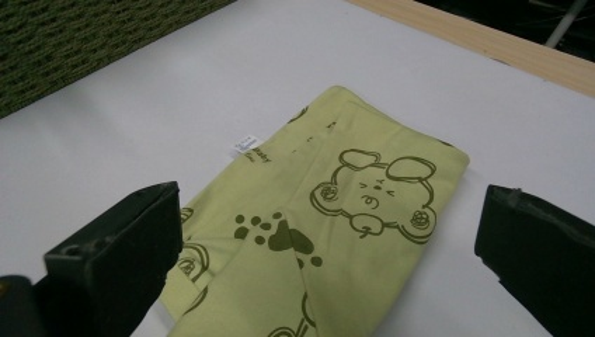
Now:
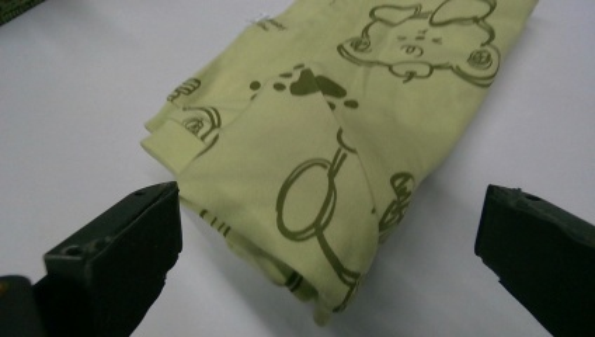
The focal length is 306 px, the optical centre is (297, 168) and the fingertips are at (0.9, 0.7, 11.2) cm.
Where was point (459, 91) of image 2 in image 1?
[402, 249]
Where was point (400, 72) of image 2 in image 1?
[358, 227]
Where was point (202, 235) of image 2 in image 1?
out of view
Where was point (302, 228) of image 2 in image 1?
out of view
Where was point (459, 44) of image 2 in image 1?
[407, 199]
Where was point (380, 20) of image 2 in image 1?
[347, 165]
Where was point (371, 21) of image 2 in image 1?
[339, 166]
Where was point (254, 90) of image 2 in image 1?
[239, 224]
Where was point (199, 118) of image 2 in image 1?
[192, 259]
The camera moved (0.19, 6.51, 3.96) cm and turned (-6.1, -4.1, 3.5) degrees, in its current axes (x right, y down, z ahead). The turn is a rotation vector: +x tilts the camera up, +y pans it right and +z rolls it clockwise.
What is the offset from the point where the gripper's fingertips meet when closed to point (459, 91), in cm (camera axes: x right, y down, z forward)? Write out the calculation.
Match in image 1: (402, 249)
Lens distortion: small
Without the rotation = (402, 249) rotated by (6.1, 4.1, -3.5) degrees = (428, 210)
Shift in y = 210 - 91 = 119 px
Pixels from centre = 210 - 168 = 42 px
Depth = (focal length * move down - pixels from centre * move ahead) / shift = (306 * 6.51 - 42 * 3.96) / 119 = (1992.06 - 166.32) / 119 = 1825.74 / 119 = 15.3 cm
Right of the camera = (x - centre x) * depth / focal length = (459 - 297) * 15.3 / 306 = 8.1 cm
Down from the camera = (y - centre y) * depth / focal length = (91 - 168) * 15.3 / 306 = -3.9 cm
From the fingertips = (right, down, depth) - fingertips = (8.1, -3.9, 15.3) - (0.9, 0.7, 11.2) = (7.2, -4.6, 4.1) cm
Between the fingers? no
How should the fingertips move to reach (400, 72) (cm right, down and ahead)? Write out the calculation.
Match in image 1: (358, 227)
Lens distortion: small
Without the rotation = (358, 227) rotated by (6.1, 4.1, -3.5) degrees = (383, 190)
Shift in y = 190 - 72 = 118 px
Pixels from centre = 190 - 168 = 22 px
Depth = (focal length * move down - pixels from centre * move ahead) / shift = (306 * 6.51 - 22 * 3.96) / 118 = (1992.06 - 87.12) / 118 = 1904.94 / 118 = 16.1 cm
Right of the camera = (x - centre x) * depth / focal length = (400 - 297) * 16.1 / 306 = 5.4 cm
Down from the camera = (y - centre y) * depth / focal length = (72 - 168) * 16.1 / 306 = -5.1 cm
From the fingertips = (right, down, depth) - fingertips = (5.4, -5.1, 16.1) - (0.9, 0.7, 11.2) = (4.5, -5.8, 4.9) cm
Between the fingers? no
